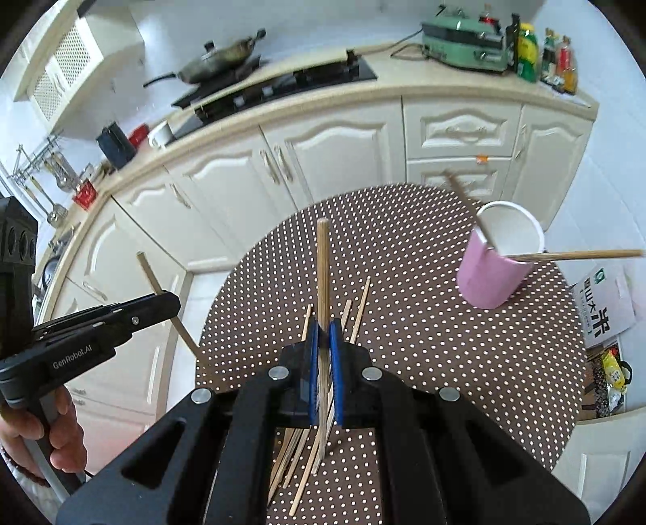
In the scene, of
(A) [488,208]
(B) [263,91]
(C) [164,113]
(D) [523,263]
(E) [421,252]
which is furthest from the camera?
(C) [164,113]

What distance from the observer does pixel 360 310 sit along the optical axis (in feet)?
0.990

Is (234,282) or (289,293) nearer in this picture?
(289,293)

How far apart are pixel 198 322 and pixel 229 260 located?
14.91 inches

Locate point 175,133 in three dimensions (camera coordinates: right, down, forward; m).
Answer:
(-0.575, -0.508, 0.757)

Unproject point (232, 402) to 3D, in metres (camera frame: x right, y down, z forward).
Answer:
(-0.029, 0.045, 0.068)

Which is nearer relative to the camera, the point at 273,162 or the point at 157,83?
the point at 273,162

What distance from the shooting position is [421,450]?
0.045 meters

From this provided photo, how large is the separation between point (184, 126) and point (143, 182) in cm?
27.3

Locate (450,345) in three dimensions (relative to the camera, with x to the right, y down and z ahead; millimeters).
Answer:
(148, 94, 249)

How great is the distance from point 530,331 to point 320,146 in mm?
678

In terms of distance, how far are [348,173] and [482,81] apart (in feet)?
1.774

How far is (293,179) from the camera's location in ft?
2.578

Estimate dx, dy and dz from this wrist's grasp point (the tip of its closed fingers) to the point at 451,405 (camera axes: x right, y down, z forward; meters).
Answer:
(0.038, 0.007, -0.070)

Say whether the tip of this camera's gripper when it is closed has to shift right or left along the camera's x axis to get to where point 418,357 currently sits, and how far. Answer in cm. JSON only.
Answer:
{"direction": "right", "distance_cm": 10.7}

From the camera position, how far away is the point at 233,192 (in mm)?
829

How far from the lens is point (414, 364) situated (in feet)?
0.819

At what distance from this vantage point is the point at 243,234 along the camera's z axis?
1.034 metres

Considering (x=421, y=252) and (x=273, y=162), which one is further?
(x=273, y=162)

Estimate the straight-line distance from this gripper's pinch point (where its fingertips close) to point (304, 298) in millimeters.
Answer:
206

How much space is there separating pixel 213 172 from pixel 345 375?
84.6cm

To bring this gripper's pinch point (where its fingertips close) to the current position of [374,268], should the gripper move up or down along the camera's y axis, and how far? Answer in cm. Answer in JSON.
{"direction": "up", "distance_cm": 2.9}

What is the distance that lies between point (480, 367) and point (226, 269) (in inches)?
50.83

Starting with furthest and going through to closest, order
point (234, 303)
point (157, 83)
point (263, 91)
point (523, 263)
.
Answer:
point (157, 83) > point (263, 91) > point (234, 303) > point (523, 263)

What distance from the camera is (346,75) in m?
0.599

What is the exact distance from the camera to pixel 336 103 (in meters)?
0.553

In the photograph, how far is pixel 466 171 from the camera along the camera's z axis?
70.0 cm
